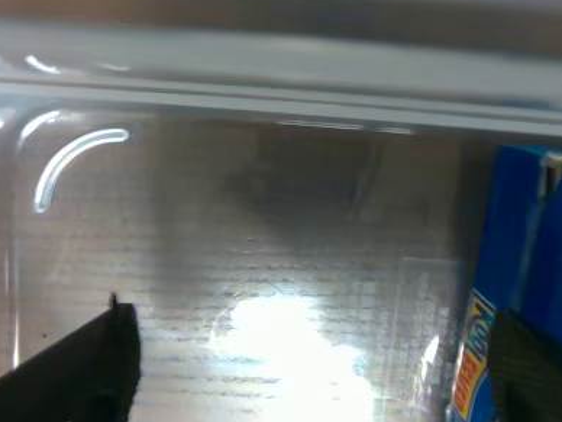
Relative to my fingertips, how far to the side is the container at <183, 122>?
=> For the container at <183, 122>: 3.4 centimeters left.
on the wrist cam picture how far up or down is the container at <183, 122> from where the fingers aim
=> Just 3.1 centimeters up.
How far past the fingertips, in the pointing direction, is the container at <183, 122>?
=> 4.6 centimeters from the fingertips.
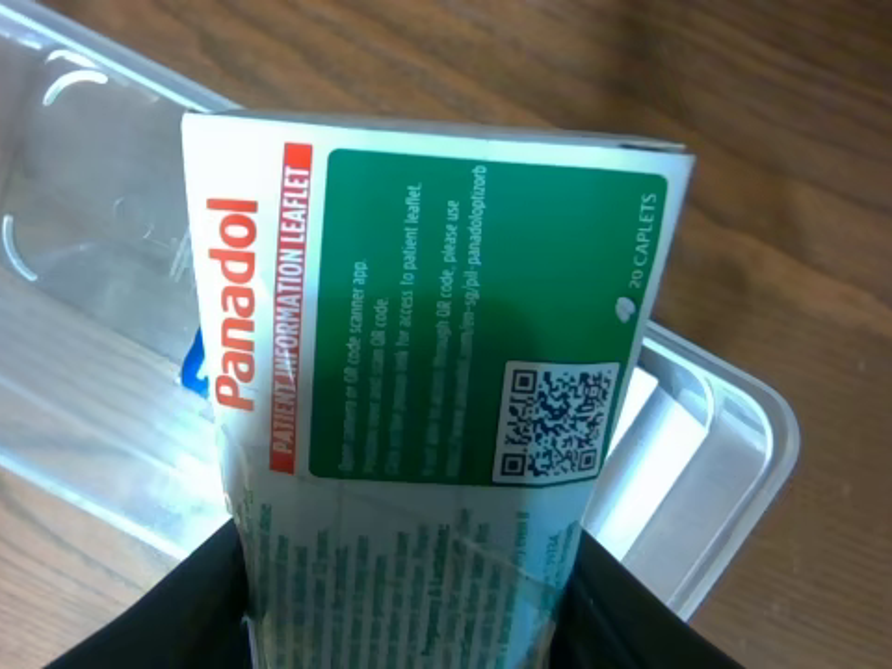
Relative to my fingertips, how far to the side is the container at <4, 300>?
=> For the container: 19.3 centimeters left.
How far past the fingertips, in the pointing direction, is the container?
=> 19.6 centimeters from the fingertips.
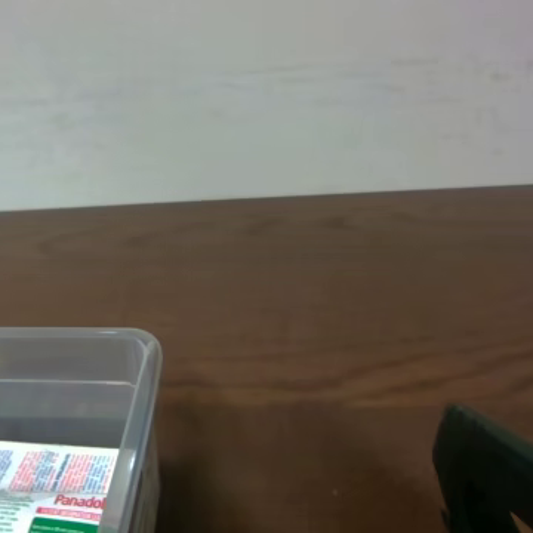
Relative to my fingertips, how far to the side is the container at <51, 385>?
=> For the container: 8.2 centimeters left.
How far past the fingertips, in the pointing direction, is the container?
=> 14.2 centimeters from the fingertips.
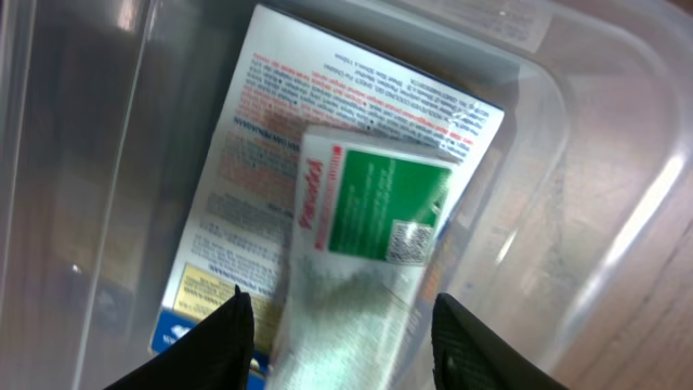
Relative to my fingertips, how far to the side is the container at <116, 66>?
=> For the container: 11.5 centimeters left.
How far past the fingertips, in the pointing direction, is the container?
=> 11.4 centimeters from the fingertips.
